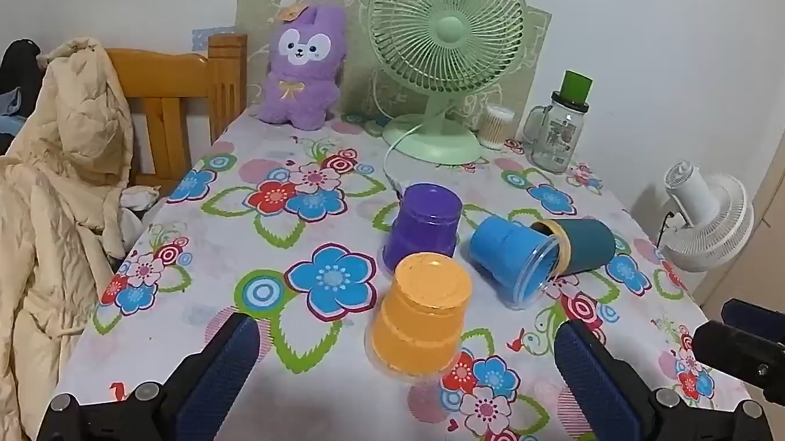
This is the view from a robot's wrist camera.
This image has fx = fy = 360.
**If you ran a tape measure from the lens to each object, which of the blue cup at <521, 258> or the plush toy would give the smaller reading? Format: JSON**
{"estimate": "the blue cup"}

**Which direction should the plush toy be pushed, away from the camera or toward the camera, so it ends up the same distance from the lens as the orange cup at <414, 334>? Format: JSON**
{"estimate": "toward the camera"}

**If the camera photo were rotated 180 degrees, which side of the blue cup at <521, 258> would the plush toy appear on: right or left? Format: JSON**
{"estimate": "right"}

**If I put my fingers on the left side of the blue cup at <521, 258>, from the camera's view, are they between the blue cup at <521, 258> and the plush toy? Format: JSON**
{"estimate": "yes"}

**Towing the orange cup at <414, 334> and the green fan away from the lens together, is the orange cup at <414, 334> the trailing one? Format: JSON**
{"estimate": "yes"}

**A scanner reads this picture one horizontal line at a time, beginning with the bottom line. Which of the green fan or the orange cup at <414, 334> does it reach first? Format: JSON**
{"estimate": "the orange cup"}

